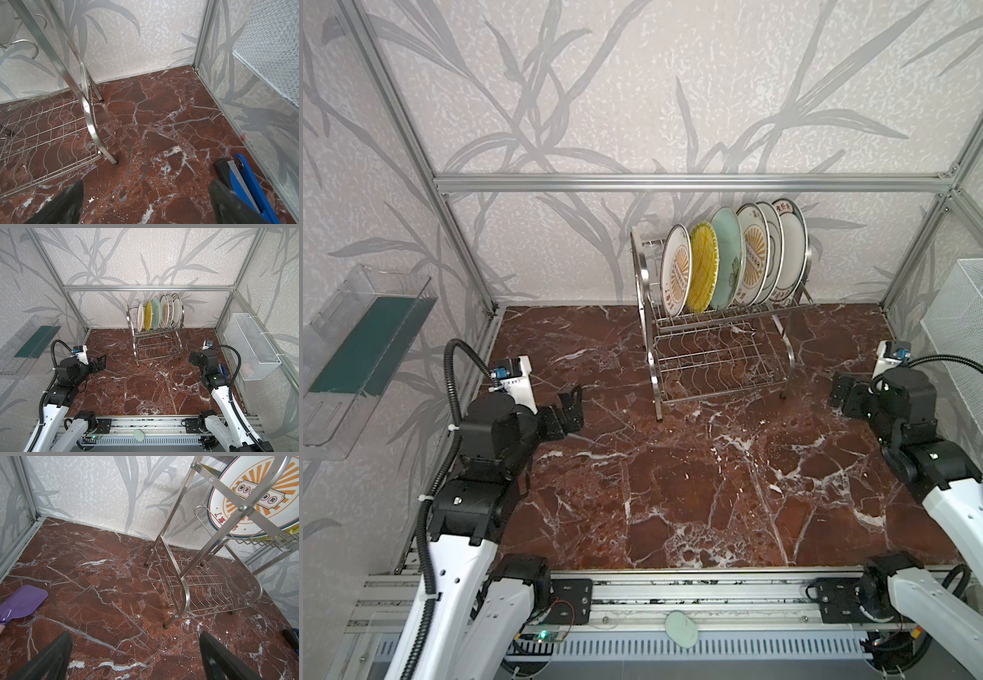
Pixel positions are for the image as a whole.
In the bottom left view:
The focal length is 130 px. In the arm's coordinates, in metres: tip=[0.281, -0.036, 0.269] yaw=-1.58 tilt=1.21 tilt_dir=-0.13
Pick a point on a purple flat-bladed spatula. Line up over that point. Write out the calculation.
Purple flat-bladed spatula: pixel (20, 603)
Where the gripper would land: (101, 671)
Gap right in the image ≈ -0.208 m
Gap up in the image ≈ 0.115 m
Image right, in the arm's axes = (cos(yaw), sin(yaw)) = (cos(-1.58), sin(-1.58)) = (-0.009, -1.000)
Image up, in the arm's axes = (-sin(yaw), cos(yaw)) = (1.000, -0.009)
Move = gap right × image right + gap up × image up = -0.208 × (-0.009, -1.000) + 0.115 × (1.000, -0.009) = (0.117, 0.207) m
Goal = tip + move = (0.281, -0.036) + (0.117, 0.207) = (0.398, 0.171) m
Distance to move = √(0.117² + 0.207²) = 0.238 m
Lined up before the move (within 0.02 m)? 0.238 ≥ 0.02, so no
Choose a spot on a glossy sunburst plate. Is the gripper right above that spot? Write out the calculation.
Glossy sunburst plate: pixel (283, 490)
Where the gripper would land: (101, 671)
Gap right in the image ≈ 0.225 m
Gap up in the image ≈ 0.200 m
Image right, in the arm's axes = (cos(yaw), sin(yaw)) = (cos(-1.58), sin(-1.58)) = (-0.009, -1.000)
Image up, in the arm's axes = (-sin(yaw), cos(yaw)) = (1.000, -0.009)
Move = gap right × image right + gap up × image up = 0.225 × (-0.009, -1.000) + 0.200 × (1.000, -0.009) = (0.198, -0.227) m
Goal = tip + move = (0.281, -0.036) + (0.198, -0.227) = (0.479, -0.263) m
Distance to move = √(0.198² + (-0.227)²) = 0.301 m
Lined up (within 0.02 m)? 0.301 ≥ 0.02, so no
